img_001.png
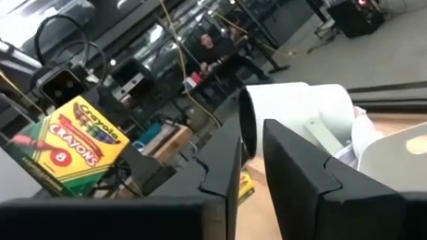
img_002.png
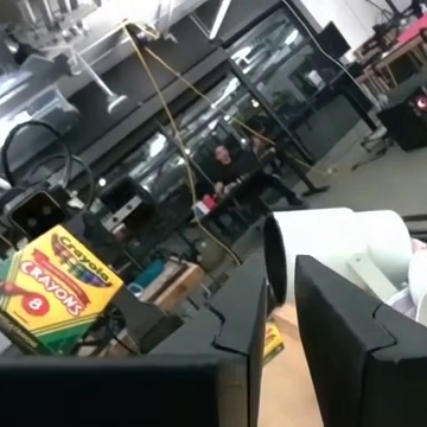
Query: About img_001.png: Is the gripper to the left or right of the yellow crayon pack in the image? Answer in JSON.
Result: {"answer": "right"}
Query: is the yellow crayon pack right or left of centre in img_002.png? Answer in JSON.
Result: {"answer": "left"}
